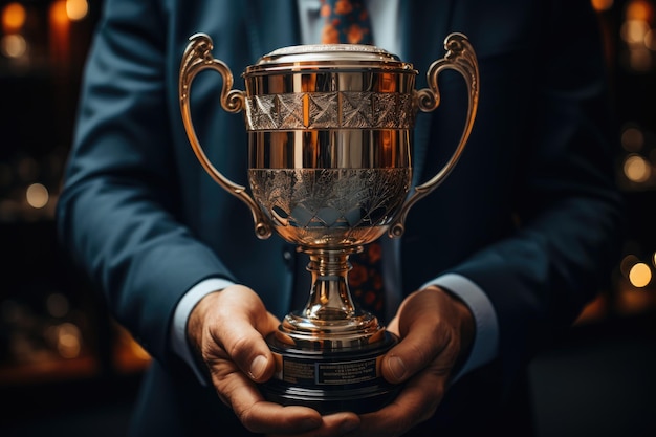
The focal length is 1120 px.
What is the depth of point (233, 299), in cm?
98.4
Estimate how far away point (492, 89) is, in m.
1.173
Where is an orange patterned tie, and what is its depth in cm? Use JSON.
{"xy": [368, 280], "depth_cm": 115.0}
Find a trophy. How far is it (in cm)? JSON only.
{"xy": [329, 191], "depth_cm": 92.7}
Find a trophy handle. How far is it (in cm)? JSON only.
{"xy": [228, 103], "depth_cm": 96.0}
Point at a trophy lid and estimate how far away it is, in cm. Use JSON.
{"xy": [329, 59], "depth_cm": 90.9}
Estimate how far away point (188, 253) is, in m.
1.101
